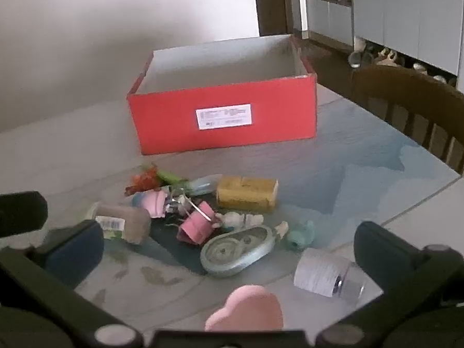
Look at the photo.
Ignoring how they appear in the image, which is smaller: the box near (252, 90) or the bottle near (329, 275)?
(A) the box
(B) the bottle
B

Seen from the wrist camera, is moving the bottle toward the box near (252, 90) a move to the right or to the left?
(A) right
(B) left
B

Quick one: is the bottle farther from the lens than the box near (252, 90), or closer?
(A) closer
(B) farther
A

